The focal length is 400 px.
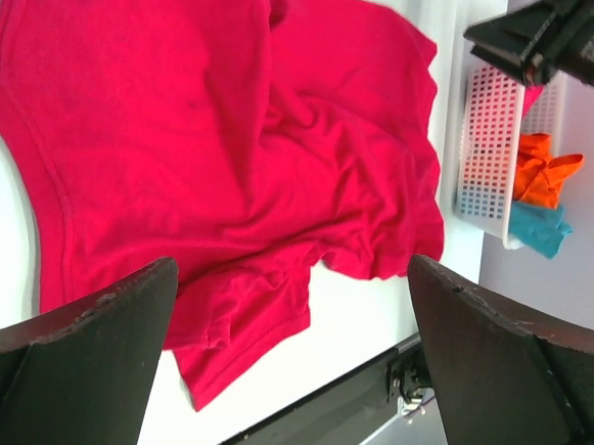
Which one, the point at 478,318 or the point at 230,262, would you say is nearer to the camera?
the point at 478,318

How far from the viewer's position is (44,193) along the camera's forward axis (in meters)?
0.263

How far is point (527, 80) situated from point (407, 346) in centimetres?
44.0

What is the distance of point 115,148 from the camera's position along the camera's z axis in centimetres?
29.1

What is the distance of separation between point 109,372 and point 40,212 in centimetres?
21.3

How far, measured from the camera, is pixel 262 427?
453 mm

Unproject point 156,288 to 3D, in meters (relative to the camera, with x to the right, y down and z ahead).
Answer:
(-0.044, 0.021, 0.126)

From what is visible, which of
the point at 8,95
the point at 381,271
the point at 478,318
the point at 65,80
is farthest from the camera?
the point at 381,271

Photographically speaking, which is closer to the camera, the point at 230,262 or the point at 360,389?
the point at 230,262

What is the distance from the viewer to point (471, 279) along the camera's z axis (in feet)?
2.775

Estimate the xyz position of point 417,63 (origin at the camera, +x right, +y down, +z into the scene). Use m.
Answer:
(0.169, -0.222, 0.555)

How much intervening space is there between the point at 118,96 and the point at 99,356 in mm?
246

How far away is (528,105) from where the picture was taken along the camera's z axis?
29.90 inches

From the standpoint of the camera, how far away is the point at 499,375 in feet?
0.276

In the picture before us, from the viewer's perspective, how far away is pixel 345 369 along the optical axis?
0.557 metres

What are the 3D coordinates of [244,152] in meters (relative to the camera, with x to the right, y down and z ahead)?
(-0.047, -0.062, 0.358)

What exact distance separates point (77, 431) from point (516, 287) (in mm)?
948

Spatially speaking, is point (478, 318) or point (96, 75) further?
point (96, 75)

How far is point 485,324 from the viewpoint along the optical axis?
9.0cm

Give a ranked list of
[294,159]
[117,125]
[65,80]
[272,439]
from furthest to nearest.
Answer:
[272,439]
[294,159]
[117,125]
[65,80]

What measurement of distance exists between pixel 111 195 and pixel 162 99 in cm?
8.5

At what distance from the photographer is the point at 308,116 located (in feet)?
1.351

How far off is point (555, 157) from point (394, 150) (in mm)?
469
